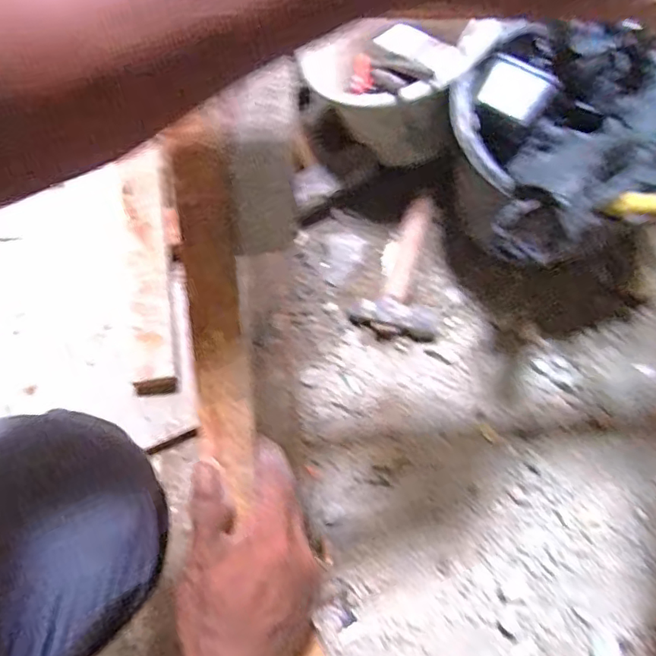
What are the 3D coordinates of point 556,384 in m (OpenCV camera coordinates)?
(0.286, 0.071, 0.723)

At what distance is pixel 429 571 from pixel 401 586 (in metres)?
0.04

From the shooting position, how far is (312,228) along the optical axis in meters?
0.79

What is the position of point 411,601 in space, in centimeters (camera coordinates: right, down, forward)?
(9.1, 30.1, 63.4)

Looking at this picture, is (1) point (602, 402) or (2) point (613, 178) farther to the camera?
(1) point (602, 402)

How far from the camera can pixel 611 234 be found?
2.424 ft

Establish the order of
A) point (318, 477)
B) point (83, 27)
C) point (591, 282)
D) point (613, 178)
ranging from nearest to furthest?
point (83, 27) → point (613, 178) → point (318, 477) → point (591, 282)

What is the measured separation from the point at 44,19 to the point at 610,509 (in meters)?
0.72

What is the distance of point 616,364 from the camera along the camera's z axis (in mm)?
734

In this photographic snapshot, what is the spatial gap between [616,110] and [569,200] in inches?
7.25

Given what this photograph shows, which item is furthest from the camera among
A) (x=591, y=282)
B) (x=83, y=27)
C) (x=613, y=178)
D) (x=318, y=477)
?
(x=591, y=282)

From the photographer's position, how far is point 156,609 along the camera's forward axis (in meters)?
0.63

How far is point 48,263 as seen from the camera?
753 mm

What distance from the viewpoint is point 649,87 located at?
0.62 meters

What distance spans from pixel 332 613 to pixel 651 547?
373mm

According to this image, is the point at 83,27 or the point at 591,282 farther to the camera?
the point at 591,282

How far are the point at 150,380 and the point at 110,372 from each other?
55mm

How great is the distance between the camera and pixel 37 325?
2.393 feet

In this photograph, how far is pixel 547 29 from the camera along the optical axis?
0.65m

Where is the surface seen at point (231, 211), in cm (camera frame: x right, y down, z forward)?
(-5.3, -6.5, 32.0)

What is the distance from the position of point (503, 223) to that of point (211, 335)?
352 mm

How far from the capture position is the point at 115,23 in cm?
20.2

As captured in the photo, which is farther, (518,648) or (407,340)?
(407,340)
